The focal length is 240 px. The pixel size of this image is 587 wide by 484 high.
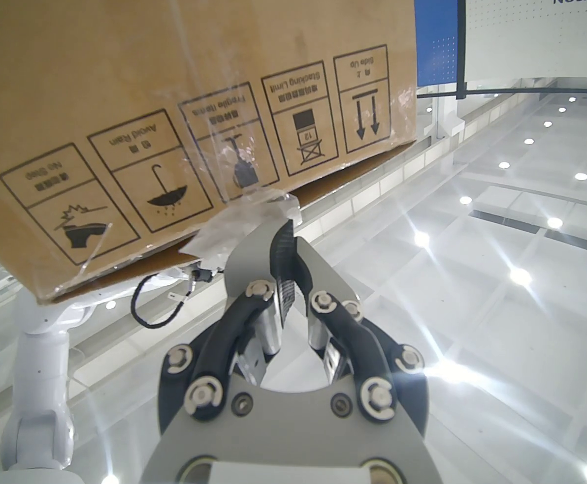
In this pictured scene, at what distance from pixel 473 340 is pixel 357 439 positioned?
5.37m

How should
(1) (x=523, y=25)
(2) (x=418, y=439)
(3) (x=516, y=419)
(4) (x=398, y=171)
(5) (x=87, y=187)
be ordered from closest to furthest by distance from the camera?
1. (2) (x=418, y=439)
2. (5) (x=87, y=187)
3. (1) (x=523, y=25)
4. (3) (x=516, y=419)
5. (4) (x=398, y=171)

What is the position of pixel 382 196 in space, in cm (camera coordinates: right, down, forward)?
(275.8, -139.1, 724.3)

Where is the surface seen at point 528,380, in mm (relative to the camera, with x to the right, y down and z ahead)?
(3657, 2171, 3330)

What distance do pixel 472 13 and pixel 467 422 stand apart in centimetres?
502.7

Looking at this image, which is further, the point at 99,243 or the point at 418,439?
the point at 99,243

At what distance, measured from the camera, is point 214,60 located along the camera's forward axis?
0.07m

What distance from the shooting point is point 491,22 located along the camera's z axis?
4.442 feet

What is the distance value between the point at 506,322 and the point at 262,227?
5.58 meters

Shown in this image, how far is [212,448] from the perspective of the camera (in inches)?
2.07

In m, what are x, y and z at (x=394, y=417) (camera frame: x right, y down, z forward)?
(0.025, 0.045, 0.058)

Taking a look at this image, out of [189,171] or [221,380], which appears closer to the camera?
[221,380]

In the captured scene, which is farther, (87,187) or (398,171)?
(398,171)

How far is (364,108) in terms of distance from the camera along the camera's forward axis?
102 mm

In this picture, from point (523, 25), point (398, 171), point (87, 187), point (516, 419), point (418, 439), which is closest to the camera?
point (418, 439)

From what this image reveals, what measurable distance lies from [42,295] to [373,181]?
7.65m

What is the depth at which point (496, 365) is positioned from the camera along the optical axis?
367.0 centimetres

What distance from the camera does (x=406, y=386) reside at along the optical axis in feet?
0.22

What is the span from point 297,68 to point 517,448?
5.23 m

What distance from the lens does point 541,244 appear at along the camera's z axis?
4.34 meters

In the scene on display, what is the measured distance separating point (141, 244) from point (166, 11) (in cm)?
8.0

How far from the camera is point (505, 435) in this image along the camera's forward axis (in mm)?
3086

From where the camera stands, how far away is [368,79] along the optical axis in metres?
0.10
